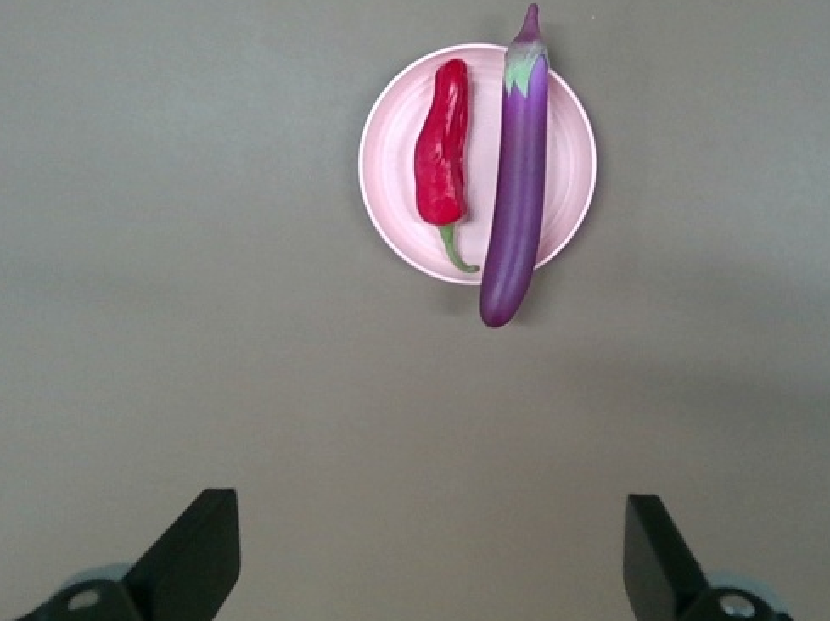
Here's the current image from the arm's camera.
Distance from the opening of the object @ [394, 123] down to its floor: 20 mm
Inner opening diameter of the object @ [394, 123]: 189 mm
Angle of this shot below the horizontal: 77 degrees
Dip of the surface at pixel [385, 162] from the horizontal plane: 17 degrees
